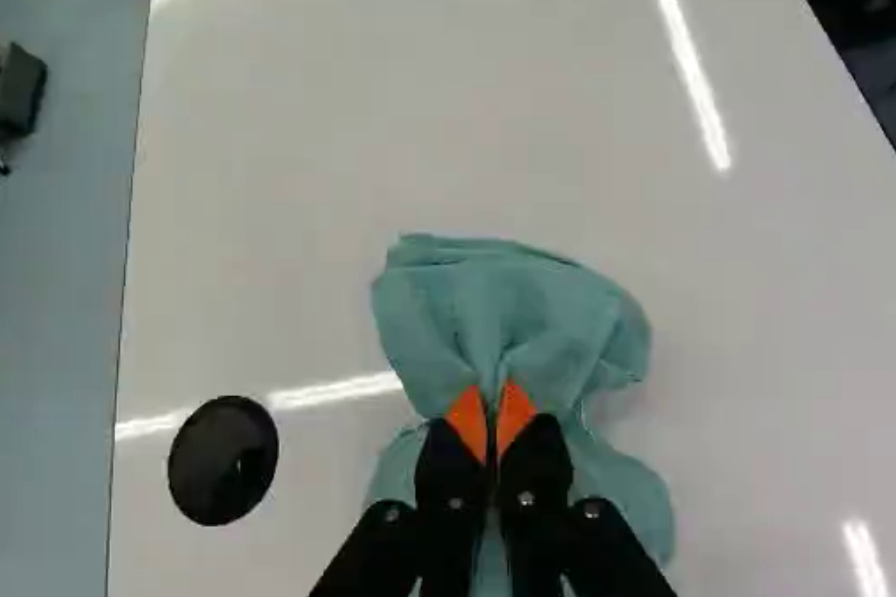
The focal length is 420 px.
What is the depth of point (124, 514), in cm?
28.2
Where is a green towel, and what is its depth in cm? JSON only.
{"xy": [499, 306], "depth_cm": 19.6}
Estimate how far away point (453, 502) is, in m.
0.12
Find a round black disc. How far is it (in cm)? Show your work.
Location: (223, 461)
Edges: (222, 396), (222, 525)
Size in pixels = 525 - 396 = 129 px
Physical size: about 8.4 cm
Distance from the camera = focal length * physical size / size in pixels = 420 * 8.4 / 129 = 27.3 cm
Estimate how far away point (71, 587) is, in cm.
111.2
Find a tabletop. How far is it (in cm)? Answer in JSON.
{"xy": [702, 332], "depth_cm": 25.4}
